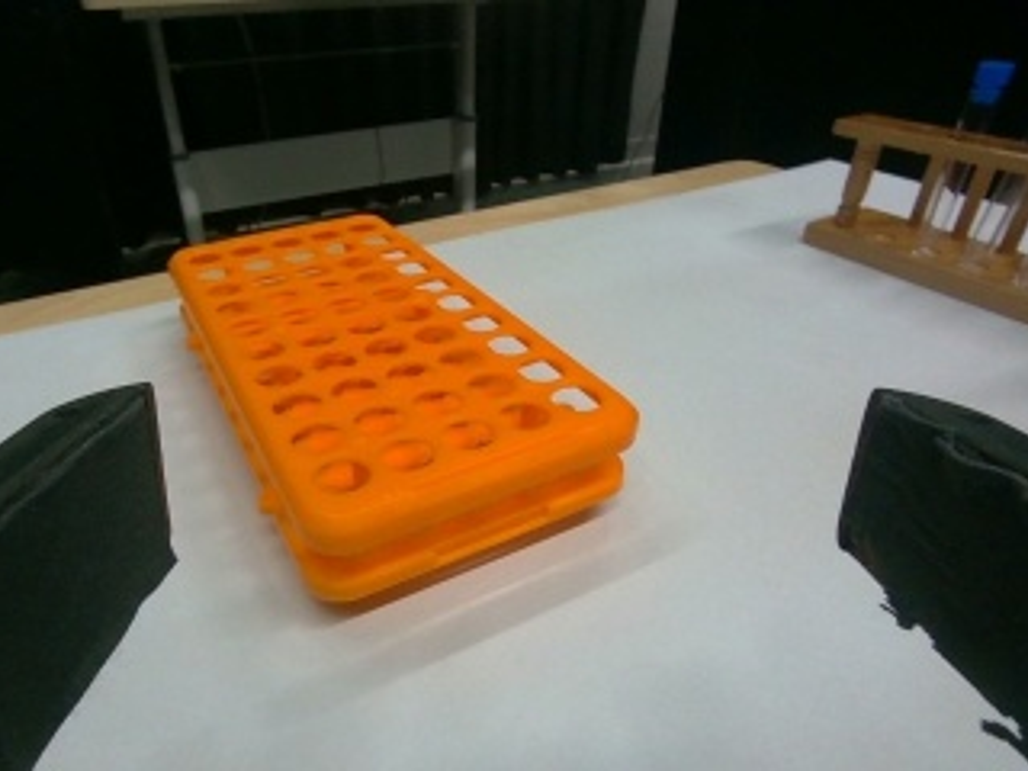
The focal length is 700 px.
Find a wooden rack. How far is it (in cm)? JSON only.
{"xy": [865, 232], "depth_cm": 47.6}
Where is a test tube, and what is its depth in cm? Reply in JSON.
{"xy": [991, 78], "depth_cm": 39.5}
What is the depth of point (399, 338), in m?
0.292
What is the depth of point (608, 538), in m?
0.261
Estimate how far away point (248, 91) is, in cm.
185.3
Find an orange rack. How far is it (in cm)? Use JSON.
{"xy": [435, 438], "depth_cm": 23.4}
